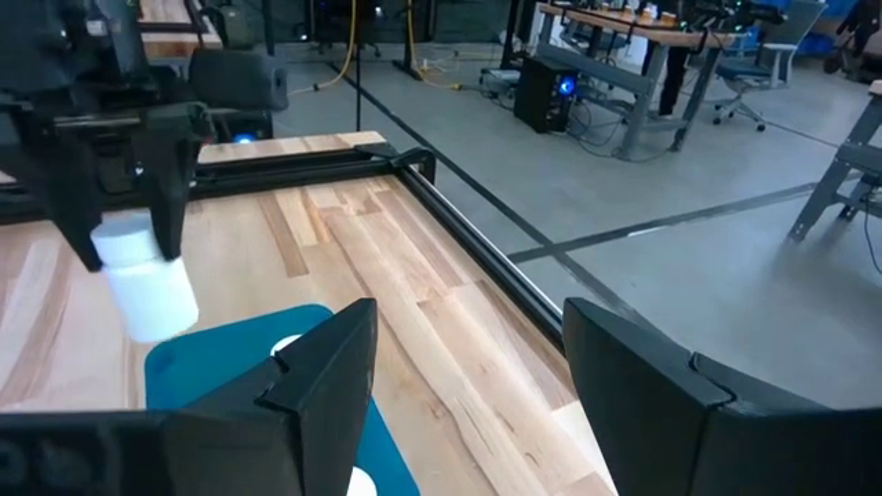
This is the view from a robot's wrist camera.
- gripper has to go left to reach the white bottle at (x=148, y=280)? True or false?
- True
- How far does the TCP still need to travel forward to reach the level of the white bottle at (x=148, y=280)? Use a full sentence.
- The axial distance from the jaws to the white bottle at (x=148, y=280) is 13cm.
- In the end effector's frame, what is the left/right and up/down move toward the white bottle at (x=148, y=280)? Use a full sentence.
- It's 17cm to the left and 5cm down in the gripper's frame.
